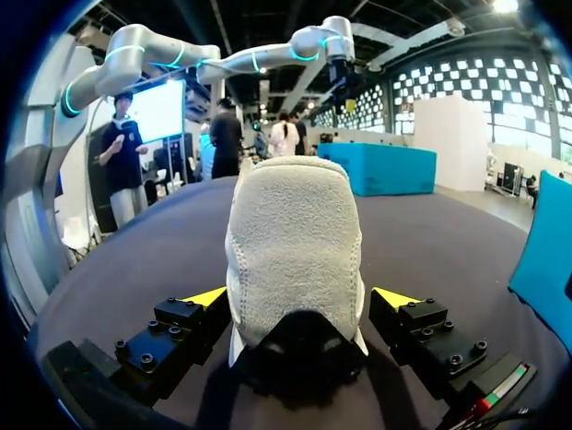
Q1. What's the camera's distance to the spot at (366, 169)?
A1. approximately 0.446 meters

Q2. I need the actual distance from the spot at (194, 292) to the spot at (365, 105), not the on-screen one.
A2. approximately 7.725 meters

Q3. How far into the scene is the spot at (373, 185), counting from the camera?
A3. approximately 0.462 meters

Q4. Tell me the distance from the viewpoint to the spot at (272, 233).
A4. approximately 0.062 meters

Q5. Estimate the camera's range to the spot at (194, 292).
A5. approximately 0.172 meters

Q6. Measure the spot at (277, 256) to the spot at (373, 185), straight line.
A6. approximately 0.470 meters

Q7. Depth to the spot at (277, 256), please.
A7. approximately 0.061 meters

